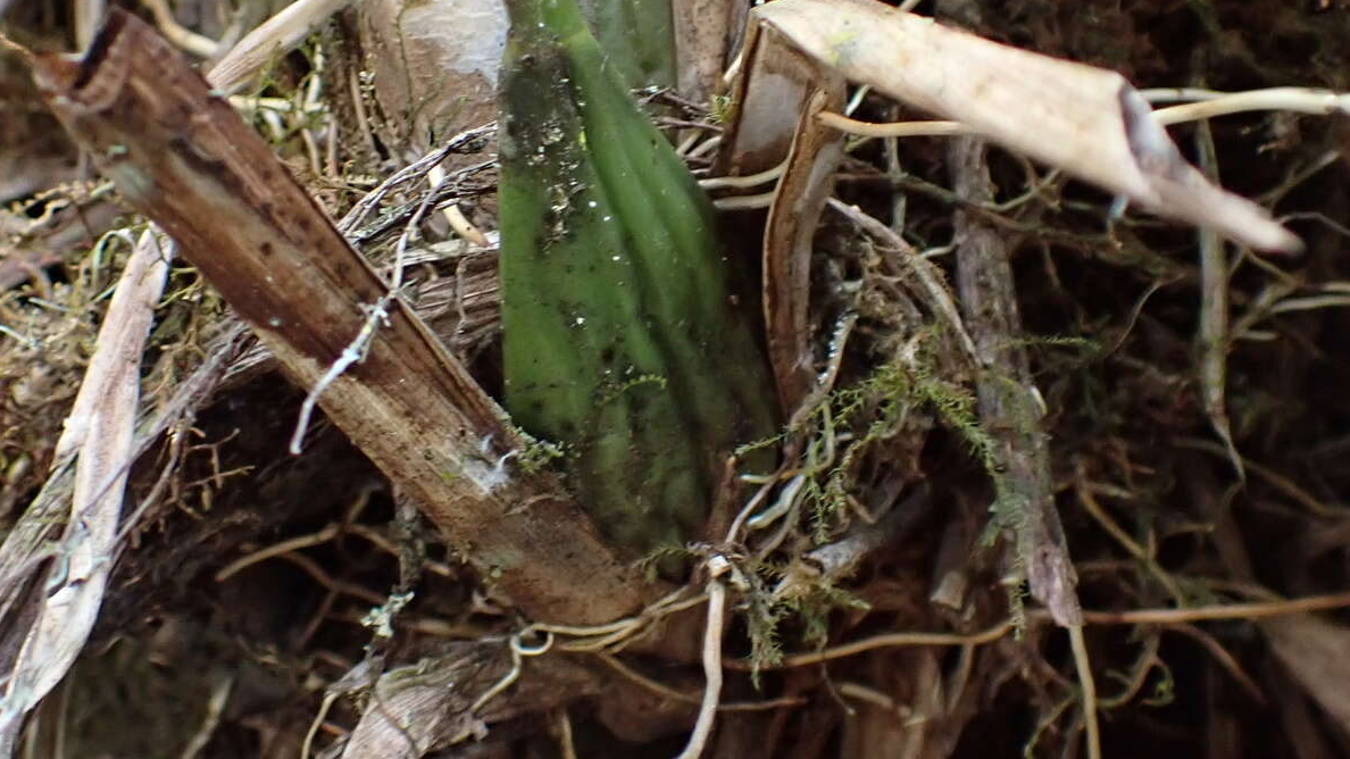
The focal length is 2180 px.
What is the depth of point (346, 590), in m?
0.257
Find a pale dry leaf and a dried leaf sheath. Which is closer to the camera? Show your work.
Pale dry leaf: at (1017, 106), depth ≈ 16.1 cm
Dried leaf sheath: at (335, 322), depth ≈ 19.9 cm
Compare the depths: 16.1 < 19.9
Closer to the camera: pale dry leaf
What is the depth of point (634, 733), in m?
0.247
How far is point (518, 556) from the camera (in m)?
0.220
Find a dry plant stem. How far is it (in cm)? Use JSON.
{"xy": [61, 601], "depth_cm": 21.1}
